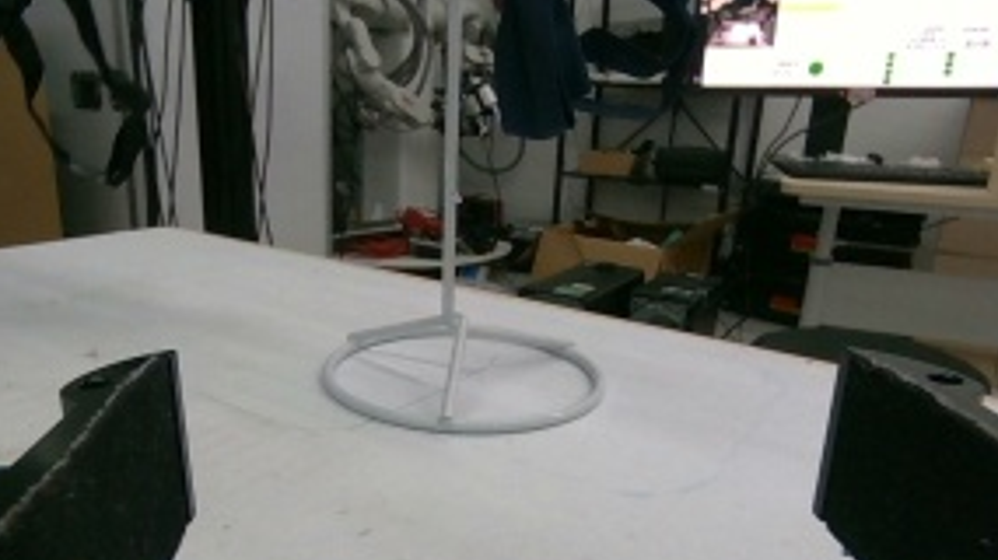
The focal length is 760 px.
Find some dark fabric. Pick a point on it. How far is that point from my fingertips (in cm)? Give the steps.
Where the fingertips would meet: pixel (484, 403), depth: about 11.2 cm
Dark fabric: pixel (541, 57), depth: about 26.2 cm
Ahead = object depth - fingertip depth = 26.2 - 11.2 = 15.0 cm
Right of the fingertips: about 3.1 cm
Down from the fingertips: about -11.0 cm
Straight-line distance = sqrt(ahead^2 + right^2 + down^2) = sqrt(15.0^2 + 3.1^2 + (-11.0)^2) = 18.9 cm
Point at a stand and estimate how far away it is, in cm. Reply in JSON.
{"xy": [435, 421], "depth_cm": 32.3}
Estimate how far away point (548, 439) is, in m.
0.314
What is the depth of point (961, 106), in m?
2.523
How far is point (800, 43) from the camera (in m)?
1.529
